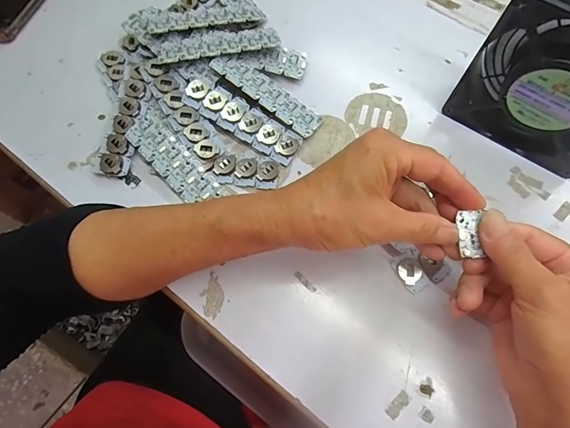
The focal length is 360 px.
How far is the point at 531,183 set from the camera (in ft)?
1.00

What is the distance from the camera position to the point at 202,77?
0.32m

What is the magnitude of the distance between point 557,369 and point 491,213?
0.292 feet

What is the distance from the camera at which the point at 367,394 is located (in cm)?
24.9

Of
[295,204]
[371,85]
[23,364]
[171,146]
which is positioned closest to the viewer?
[295,204]

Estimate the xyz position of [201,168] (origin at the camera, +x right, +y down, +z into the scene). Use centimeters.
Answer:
(-6.9, -3.8, 29.9)

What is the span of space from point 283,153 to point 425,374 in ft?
0.65

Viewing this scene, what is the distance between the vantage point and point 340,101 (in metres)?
0.33

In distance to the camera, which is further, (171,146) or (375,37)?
(375,37)

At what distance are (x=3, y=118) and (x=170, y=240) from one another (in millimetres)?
307

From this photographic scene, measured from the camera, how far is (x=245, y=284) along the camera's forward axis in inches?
10.86

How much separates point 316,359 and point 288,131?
0.18 m

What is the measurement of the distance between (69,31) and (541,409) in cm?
52.1

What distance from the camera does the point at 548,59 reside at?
0.24 meters

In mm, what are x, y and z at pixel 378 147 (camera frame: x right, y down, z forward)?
(52, -37, 203)

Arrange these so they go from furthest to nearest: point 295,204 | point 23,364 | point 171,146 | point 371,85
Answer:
point 23,364 → point 371,85 → point 171,146 → point 295,204

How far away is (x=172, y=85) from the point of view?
0.32 metres

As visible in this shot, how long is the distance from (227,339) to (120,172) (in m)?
0.16

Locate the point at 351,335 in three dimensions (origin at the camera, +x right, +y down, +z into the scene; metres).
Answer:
(0.048, 0.089, 0.264)

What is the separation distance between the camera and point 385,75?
1.132ft

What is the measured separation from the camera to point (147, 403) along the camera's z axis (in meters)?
0.41

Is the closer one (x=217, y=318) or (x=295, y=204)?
(x=295, y=204)
